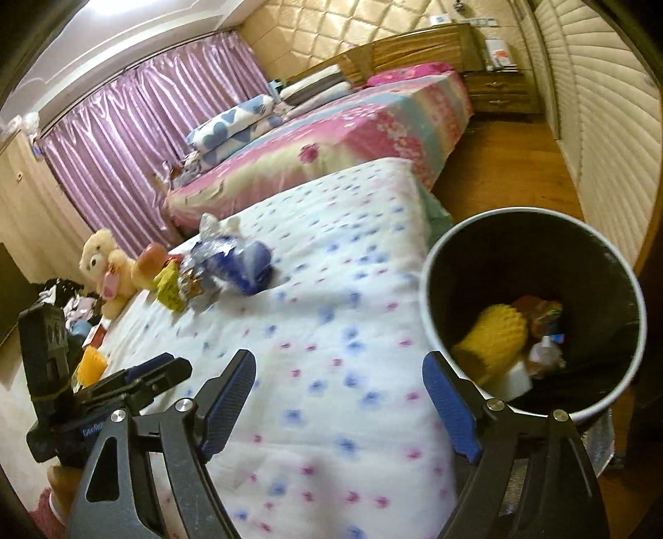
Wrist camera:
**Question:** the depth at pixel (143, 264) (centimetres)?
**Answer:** roughly 36.2 cm

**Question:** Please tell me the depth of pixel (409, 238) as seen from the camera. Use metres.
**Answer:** roughly 0.208 m

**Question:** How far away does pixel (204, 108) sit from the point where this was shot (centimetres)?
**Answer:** roughly 200.8 cm

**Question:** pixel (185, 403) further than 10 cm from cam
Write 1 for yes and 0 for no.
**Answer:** 0

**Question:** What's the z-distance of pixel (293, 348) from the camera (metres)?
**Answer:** roughly 0.173 m

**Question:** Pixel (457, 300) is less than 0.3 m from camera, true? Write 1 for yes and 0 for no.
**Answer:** 1

